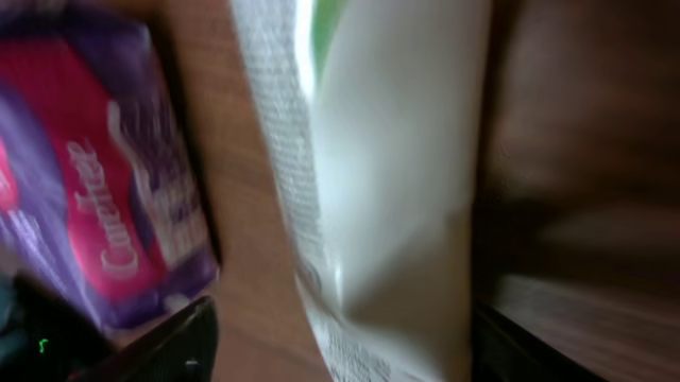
**Give me the fingertip distance to the purple pack located at (104, 229).
[A] 14.8 cm
[B] 8.8 cm**
[B]

